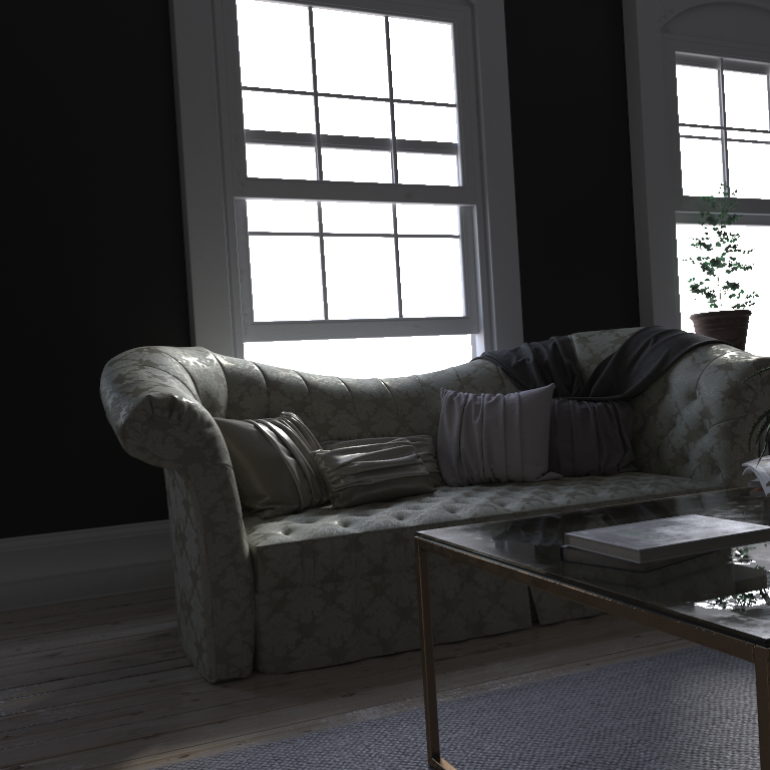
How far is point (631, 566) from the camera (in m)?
1.68
